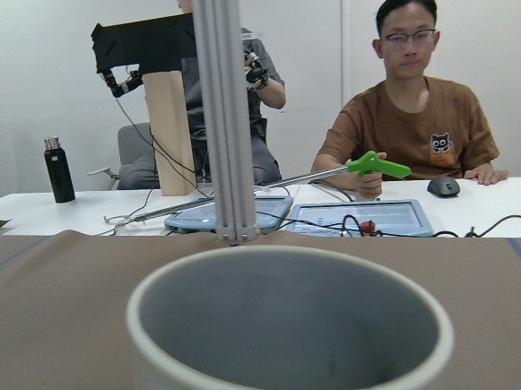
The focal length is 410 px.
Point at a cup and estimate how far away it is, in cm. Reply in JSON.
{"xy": [204, 311], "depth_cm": 14.4}
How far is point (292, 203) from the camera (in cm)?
111.4
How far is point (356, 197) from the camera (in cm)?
112.3
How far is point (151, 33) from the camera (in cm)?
124.3
